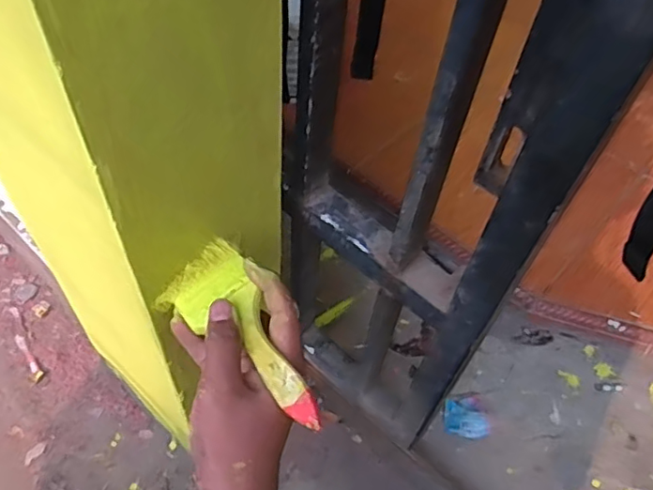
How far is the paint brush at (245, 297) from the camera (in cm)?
37.9
